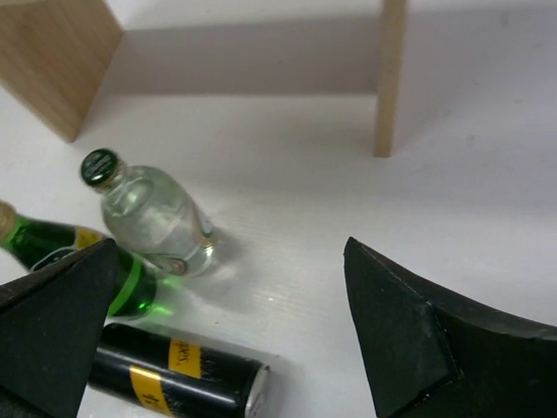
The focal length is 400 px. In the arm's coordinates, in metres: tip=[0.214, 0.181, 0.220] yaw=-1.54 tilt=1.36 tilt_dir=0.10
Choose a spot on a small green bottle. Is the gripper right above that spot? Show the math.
Small green bottle: at (38, 243)
Going straight down, the gripper lands at: (311, 336)
Offset right in the picture ~ -0.155 m
Offset up in the picture ~ 0.042 m
Picture right, in the arm's axes = (cos(yaw), sin(yaw)) = (cos(-1.54), sin(-1.54)) = (0.031, -1.000)
Picture up, in the arm's axes = (-sin(yaw), cos(yaw)) = (1.000, 0.031)
Move = offset right * picture right + offset up * picture up = -0.155 * (0.031, -1.000) + 0.042 * (1.000, 0.031) = (0.037, 0.156) m
Target = tip + move = (0.214, 0.181) + (0.037, 0.156) = (0.251, 0.337) m
Length of the move = sqrt(0.037**2 + 0.156**2) = 0.160 m
Lined up (within 0.02 m)? 0.160 >= 0.02, so no
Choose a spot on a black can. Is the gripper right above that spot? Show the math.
Black can: at (211, 389)
Going straight down, the gripper lands at: (311, 336)
Offset right in the picture ~ -0.066 m
Offset up in the picture ~ -0.043 m
Picture right, in the arm's axes = (cos(yaw), sin(yaw)) = (cos(-1.54), sin(-1.54)) = (0.031, -1.000)
Picture up, in the arm's axes = (-sin(yaw), cos(yaw)) = (1.000, 0.031)
Move = offset right * picture right + offset up * picture up = -0.066 * (0.031, -1.000) + (-0.043) * (1.000, 0.031) = (-0.045, 0.065) m
Target = tip + move = (0.214, 0.181) + (-0.045, 0.065) = (0.169, 0.246) m
Length of the move = sqrt((-0.045)**2 + 0.065**2) = 0.079 m
Lined up (within 0.02 m)? 0.079 >= 0.02, so no
